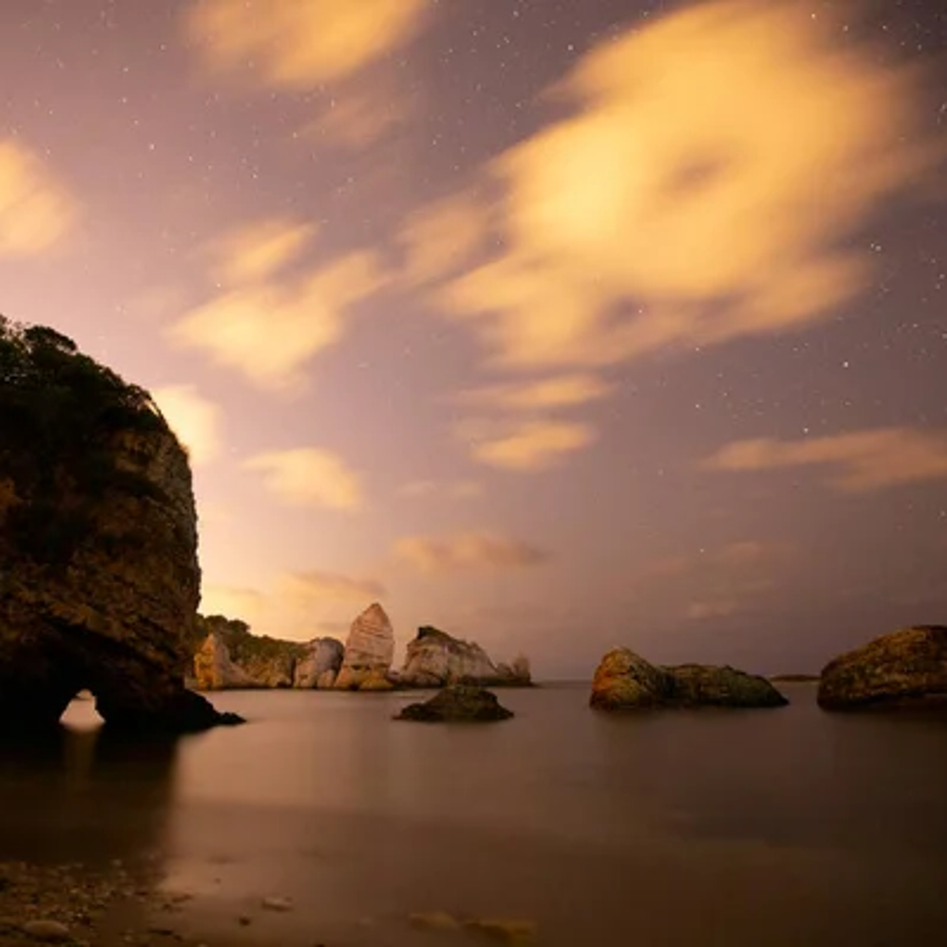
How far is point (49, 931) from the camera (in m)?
6.074
